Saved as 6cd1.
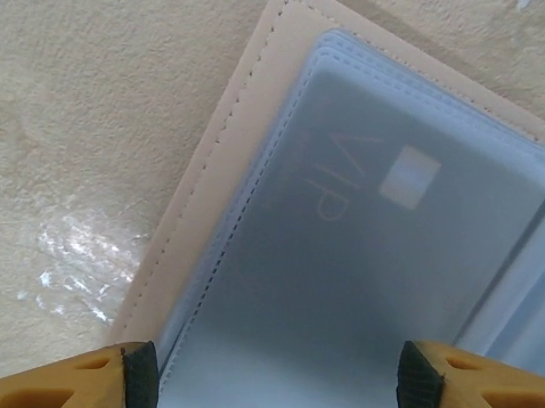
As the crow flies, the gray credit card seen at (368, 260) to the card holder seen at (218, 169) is 3.9 cm.
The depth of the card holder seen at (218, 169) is 9.9 cm.
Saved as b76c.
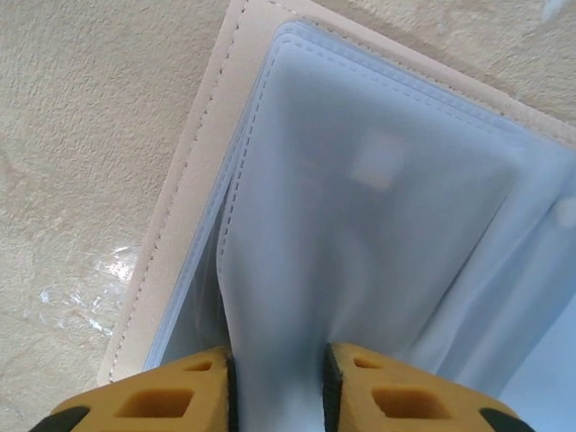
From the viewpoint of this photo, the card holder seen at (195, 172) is 9.4 cm away.
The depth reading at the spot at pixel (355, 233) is 8.9 cm.
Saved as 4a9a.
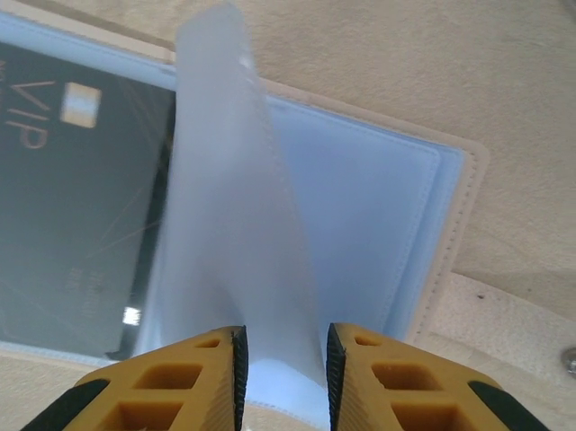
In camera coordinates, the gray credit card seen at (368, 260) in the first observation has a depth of 10.0 cm.
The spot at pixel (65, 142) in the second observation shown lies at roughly 9.6 cm from the camera.
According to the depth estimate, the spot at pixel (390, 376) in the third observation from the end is 10.6 cm from the camera.
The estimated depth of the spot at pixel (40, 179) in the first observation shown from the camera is 10.3 cm.
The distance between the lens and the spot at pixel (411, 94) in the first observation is 9.2 cm.
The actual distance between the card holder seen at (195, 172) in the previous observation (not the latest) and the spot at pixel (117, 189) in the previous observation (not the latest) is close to 2.1 cm.
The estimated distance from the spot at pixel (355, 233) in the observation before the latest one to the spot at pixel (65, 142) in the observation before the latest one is 7.3 cm.
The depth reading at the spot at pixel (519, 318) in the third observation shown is 12.4 cm.
